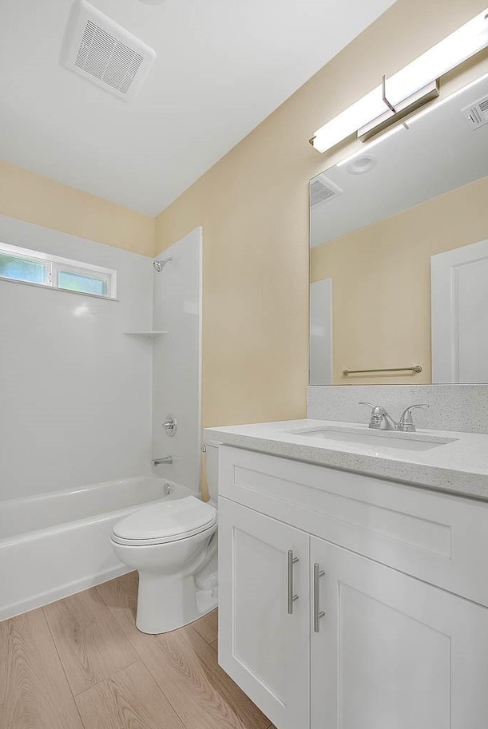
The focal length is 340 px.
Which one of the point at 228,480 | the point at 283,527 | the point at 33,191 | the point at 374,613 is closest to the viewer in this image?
the point at 374,613

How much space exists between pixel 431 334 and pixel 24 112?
2283 mm

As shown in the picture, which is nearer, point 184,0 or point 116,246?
point 184,0

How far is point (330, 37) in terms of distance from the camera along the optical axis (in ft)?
4.85

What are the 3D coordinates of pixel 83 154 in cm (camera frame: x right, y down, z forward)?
(-100, -131, 216)

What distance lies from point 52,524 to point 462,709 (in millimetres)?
2347

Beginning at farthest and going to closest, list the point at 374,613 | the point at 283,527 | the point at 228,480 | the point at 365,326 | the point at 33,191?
the point at 33,191 > the point at 365,326 > the point at 228,480 > the point at 283,527 > the point at 374,613

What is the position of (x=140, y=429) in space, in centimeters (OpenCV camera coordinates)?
(-83, 53, 277)

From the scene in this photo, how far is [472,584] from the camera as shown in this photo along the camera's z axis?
0.58 m

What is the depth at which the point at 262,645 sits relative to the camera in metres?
0.99

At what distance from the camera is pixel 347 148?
1.50 metres

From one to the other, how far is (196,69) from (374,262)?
4.01ft

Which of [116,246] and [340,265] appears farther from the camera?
[116,246]

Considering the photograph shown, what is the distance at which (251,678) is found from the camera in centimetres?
102

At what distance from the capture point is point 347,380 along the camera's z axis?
1447 millimetres

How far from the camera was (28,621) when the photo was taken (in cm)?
156

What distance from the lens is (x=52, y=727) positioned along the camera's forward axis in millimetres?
1051

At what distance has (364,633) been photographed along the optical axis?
735 millimetres

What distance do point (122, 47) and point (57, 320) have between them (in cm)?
158

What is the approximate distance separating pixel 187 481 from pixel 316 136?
2.10 m

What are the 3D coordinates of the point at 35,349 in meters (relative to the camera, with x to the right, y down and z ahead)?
(-1.38, -0.10, 2.27)

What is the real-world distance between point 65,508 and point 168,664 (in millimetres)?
1338

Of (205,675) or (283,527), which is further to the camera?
(205,675)
